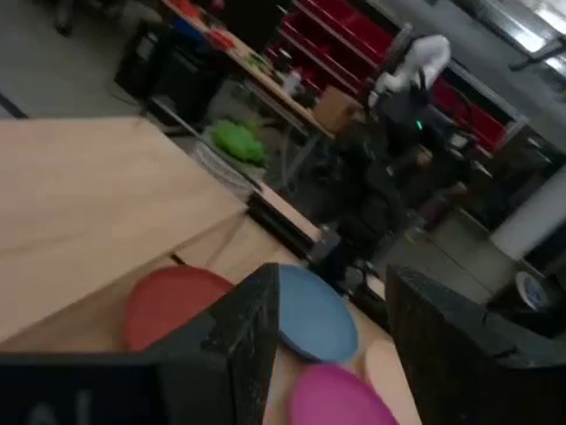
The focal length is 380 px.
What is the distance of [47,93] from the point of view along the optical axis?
2.547 m

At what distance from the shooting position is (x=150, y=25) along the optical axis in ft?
10.473

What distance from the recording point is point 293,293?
680 millimetres

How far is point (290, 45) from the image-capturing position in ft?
15.370

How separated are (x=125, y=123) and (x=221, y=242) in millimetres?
274

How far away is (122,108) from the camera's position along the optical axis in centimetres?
300.7

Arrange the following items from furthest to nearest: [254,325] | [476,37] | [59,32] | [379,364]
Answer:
[476,37] → [59,32] → [379,364] → [254,325]

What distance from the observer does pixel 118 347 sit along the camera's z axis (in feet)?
1.389

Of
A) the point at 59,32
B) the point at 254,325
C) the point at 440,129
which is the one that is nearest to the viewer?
the point at 254,325

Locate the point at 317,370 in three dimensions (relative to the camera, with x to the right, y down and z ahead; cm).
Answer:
(5.0, 22.5, 54.1)

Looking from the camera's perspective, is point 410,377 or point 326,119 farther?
point 326,119

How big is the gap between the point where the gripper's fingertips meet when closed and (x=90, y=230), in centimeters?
27.9

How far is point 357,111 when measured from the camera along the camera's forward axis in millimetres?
2940

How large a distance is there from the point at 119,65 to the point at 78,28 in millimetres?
819

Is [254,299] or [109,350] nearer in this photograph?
[254,299]

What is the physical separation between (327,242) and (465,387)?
0.763 meters

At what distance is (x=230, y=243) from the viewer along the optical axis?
71.5 cm

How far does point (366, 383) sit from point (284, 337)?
14.7cm

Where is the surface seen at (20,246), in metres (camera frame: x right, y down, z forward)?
(-0.183, 0.024, 0.275)

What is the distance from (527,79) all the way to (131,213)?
18.101 ft

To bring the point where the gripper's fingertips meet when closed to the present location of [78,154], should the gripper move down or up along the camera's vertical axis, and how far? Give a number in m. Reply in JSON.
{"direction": "up", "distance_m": 0.079}

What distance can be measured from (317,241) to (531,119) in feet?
16.399

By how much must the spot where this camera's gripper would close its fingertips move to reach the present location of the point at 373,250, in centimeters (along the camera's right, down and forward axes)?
(16.4, 5.6, 64.2)

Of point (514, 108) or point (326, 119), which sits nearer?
point (326, 119)

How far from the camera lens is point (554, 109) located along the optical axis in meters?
4.508

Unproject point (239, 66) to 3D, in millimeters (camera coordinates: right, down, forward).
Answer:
(-359, -1231, 3258)

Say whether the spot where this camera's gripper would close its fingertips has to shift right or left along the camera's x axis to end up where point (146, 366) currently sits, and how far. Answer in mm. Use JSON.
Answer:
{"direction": "left", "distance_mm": 28}
